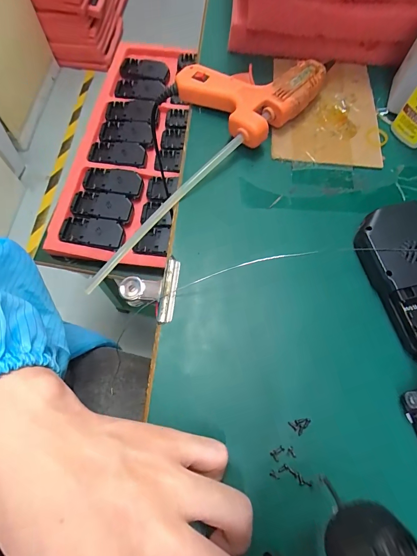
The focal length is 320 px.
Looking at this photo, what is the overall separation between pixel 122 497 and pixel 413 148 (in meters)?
0.362

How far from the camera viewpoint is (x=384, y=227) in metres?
0.246

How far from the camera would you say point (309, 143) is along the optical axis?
30.1cm

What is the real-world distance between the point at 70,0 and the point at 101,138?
1.026 metres

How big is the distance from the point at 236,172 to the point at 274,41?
18.9 cm

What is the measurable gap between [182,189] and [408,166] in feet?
0.693

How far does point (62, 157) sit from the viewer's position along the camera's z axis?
131.2 centimetres

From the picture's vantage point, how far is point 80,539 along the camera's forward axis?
0.456 ft

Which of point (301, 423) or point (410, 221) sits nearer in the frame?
point (301, 423)

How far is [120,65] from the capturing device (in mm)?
807

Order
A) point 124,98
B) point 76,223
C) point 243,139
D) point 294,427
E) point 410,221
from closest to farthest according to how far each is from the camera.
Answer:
point 294,427, point 410,221, point 243,139, point 76,223, point 124,98

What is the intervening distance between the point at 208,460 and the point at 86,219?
1.700ft

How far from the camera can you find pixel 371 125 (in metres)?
0.313

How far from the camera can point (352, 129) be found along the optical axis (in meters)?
0.311

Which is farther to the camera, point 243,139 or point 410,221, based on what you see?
point 243,139

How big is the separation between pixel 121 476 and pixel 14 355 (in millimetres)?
97

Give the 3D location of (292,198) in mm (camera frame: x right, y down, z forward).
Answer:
(74, -70, 283)

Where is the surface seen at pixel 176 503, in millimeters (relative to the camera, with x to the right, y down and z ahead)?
(-16, 109, 156)

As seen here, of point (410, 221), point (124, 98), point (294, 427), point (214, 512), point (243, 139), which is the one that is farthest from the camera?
point (124, 98)

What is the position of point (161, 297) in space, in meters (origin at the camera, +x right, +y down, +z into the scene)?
(-0.035, 0.015, 0.242)

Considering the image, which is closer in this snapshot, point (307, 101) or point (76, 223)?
point (307, 101)

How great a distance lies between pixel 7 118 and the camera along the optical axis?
124.2 centimetres

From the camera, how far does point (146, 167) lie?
25.35 inches
